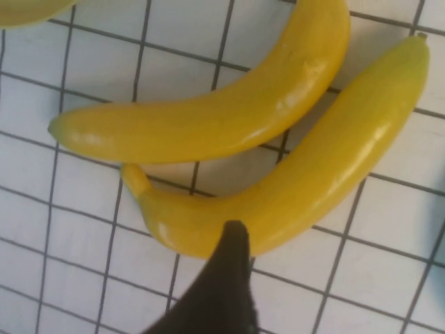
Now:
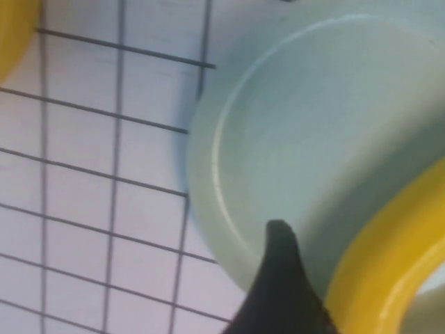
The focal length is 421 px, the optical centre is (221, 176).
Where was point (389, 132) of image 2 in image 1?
out of view
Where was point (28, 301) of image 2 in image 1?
out of view
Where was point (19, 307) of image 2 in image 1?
out of view
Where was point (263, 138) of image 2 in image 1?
out of view
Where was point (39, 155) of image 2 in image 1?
hidden
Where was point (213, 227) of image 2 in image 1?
out of view
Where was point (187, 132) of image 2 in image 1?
out of view
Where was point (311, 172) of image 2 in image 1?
out of view
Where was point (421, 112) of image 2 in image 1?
out of view
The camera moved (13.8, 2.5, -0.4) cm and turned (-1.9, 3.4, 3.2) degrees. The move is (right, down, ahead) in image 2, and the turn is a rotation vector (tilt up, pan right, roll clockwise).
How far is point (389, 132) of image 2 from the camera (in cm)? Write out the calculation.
Match in image 1: out of view, so can't triangulate
Estimated depth ≈ 22.7 cm
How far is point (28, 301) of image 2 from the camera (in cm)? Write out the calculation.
Match in image 1: out of view, so can't triangulate
Estimated depth ≈ 31.1 cm
